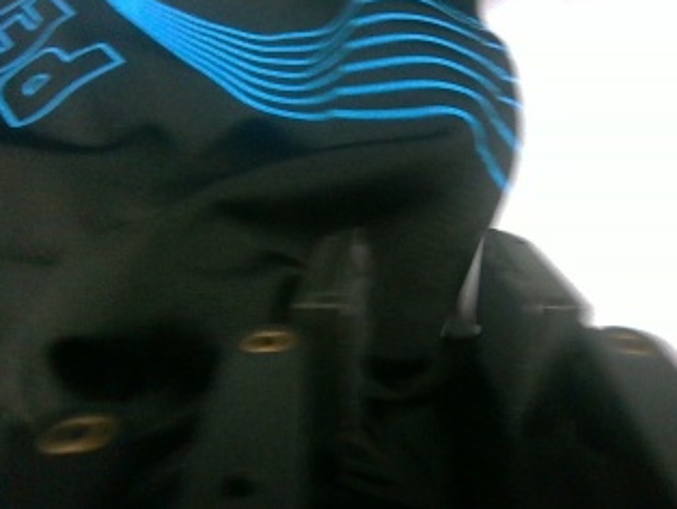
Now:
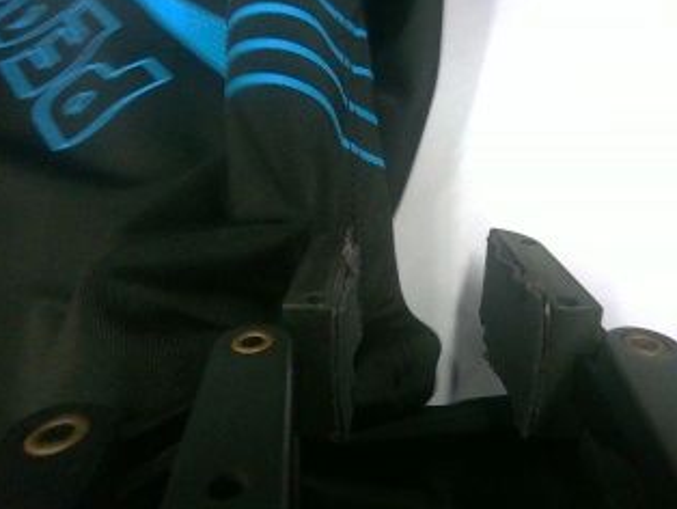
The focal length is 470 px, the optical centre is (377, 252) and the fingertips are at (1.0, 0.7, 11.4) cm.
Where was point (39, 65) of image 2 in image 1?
out of view
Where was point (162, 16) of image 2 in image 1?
[118, 4]
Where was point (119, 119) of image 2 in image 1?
[76, 98]
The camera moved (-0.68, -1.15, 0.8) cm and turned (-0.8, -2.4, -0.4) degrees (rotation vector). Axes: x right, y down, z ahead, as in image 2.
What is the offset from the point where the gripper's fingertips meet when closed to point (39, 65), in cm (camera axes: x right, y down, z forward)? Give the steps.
In image 1: out of view, so can't triangulate
Depth by eye ≈ 16.2 cm
Right of the camera ≈ -11.8 cm
Down from the camera ≈ -6.5 cm
Offset = (right, down, depth) - fingertips = (-11.8, -6.5, 16.2) - (1.0, 0.7, 11.4) = (-12.8, -7.2, 4.8) cm
If I closed now, would that point be between the fingertips? no
